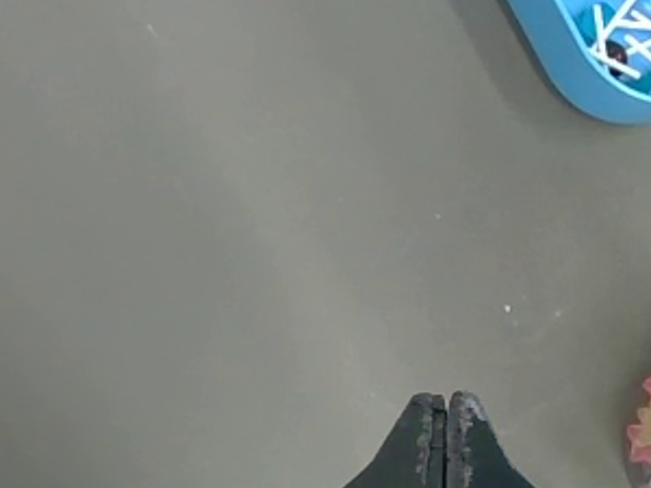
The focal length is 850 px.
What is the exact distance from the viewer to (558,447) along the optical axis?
1.068 ft

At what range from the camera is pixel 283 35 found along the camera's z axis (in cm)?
33.7

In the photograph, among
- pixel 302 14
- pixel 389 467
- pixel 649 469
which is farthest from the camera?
pixel 302 14

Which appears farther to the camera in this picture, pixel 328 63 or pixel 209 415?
pixel 328 63

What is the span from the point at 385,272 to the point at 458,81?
0.083 metres

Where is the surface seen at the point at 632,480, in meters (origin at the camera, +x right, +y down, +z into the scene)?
(0.124, 0.095, 0.324)

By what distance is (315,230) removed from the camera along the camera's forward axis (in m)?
0.328

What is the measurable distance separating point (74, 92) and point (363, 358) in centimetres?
14.4

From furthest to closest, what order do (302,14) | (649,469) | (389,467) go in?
(302,14)
(649,469)
(389,467)

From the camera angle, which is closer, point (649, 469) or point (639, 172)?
point (649, 469)

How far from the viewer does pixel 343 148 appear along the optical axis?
13.12 inches

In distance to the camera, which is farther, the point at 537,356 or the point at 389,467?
the point at 537,356

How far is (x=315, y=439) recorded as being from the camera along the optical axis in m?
0.318

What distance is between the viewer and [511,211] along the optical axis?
1.102 ft

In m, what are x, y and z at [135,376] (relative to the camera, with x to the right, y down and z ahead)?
(-0.068, 0.048, 0.315)

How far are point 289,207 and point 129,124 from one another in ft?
0.214

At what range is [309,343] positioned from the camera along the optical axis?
0.322 meters

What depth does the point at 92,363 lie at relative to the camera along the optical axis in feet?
1.032

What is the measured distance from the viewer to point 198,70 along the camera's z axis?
1.089ft

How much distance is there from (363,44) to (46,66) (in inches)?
4.59

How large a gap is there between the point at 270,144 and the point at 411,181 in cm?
5.6

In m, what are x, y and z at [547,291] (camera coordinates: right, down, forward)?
(0.090, 0.019, 0.333)

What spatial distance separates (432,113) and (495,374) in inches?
4.17
